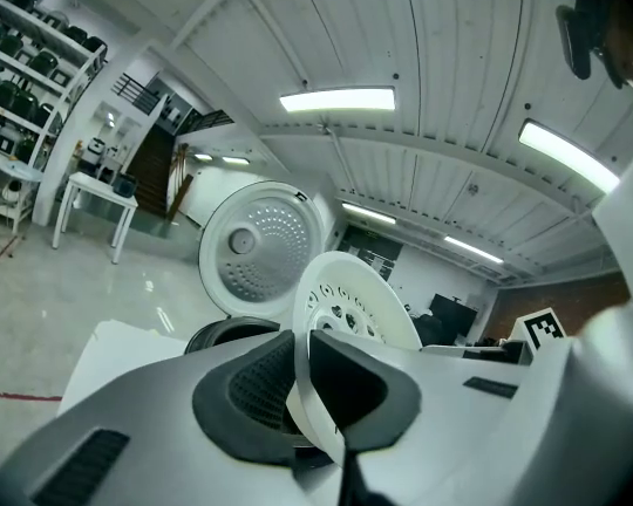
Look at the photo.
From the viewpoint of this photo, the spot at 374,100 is 1.113m away.
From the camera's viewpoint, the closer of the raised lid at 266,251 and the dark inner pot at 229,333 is the dark inner pot.
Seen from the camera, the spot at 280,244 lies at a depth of 0.341m.
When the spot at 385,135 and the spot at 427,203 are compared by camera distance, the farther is the spot at 427,203.
